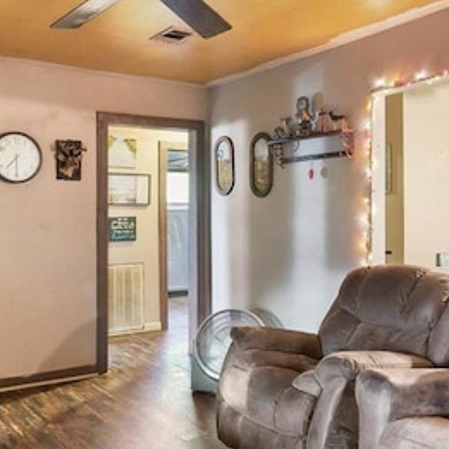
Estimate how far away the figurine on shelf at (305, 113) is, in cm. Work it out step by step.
Edges: (301, 96), (307, 135)
Real span ≈ 27.4 cm
Apparent span = √((307 - 301)² + (135 - 96)²) = 39 px
Focal length ≈ 560 px
Distance from the camera = focal length · real span / apparent span = 560 · 27.4 / 39 = 393.4 cm
